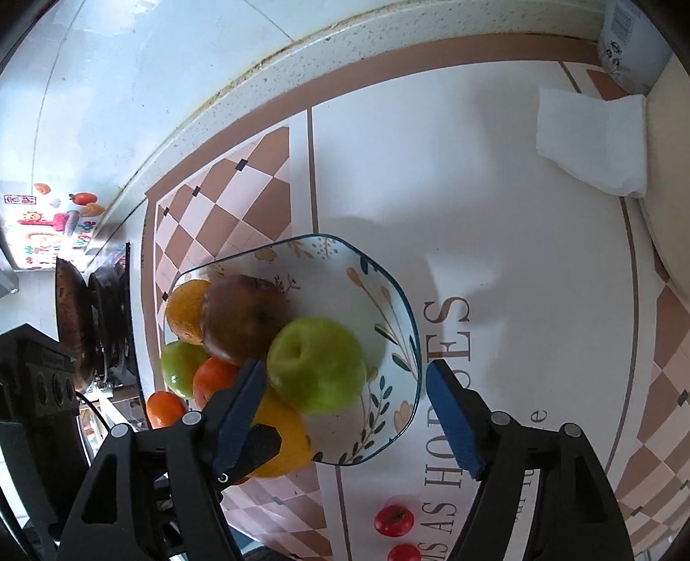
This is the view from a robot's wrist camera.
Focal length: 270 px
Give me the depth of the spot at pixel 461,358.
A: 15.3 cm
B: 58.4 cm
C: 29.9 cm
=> A
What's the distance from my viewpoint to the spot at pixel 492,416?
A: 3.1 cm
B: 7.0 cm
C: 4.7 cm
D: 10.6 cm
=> B
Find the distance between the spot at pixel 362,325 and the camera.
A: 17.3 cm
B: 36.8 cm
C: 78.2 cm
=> A
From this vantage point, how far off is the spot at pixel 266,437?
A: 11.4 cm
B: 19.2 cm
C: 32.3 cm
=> A
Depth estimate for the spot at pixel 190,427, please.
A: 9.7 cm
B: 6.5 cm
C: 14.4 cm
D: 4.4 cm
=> B
